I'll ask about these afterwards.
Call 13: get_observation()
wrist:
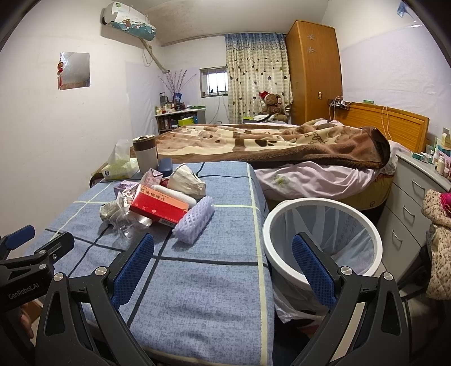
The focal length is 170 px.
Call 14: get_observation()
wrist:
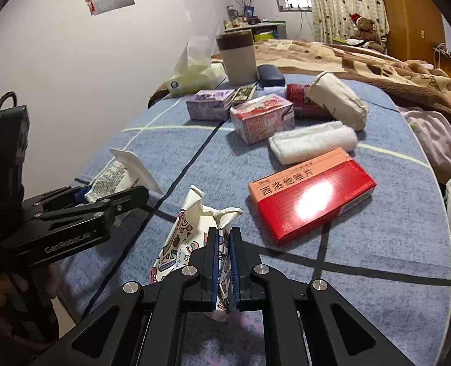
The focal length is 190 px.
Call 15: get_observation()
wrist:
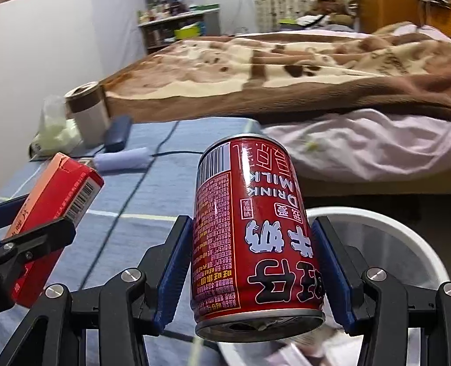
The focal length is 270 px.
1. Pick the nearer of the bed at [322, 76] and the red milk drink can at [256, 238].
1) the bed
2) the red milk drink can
2
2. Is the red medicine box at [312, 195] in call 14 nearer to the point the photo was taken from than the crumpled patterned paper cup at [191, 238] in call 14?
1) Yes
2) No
2
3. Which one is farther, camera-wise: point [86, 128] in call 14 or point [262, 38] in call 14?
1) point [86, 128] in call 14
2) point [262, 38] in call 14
2
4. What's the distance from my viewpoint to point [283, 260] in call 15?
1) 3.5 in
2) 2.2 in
1
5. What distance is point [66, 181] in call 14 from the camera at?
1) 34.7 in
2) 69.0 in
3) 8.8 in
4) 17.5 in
1
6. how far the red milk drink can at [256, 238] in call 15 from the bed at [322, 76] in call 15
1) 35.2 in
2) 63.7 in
1
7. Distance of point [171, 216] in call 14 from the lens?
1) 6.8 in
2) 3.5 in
1
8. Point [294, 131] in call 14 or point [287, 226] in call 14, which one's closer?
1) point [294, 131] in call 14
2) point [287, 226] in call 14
2
